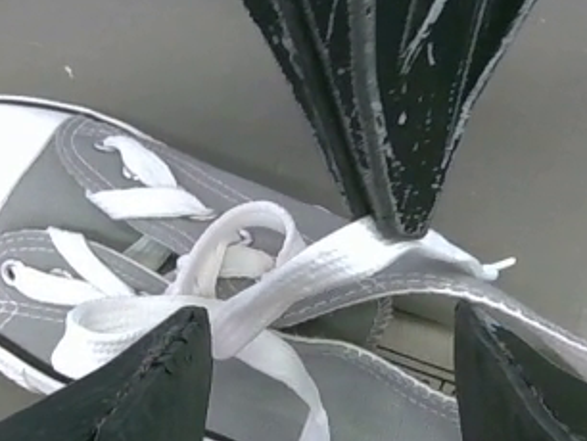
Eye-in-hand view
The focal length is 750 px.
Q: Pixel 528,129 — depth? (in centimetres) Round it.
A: Approximately 27cm.
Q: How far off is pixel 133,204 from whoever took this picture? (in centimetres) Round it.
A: 22cm.
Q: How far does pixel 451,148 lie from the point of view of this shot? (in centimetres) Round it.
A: 14cm or so.
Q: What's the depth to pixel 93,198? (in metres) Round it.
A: Approximately 0.22m.
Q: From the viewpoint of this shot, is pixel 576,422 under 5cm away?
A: no
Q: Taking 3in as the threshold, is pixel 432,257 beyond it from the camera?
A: yes
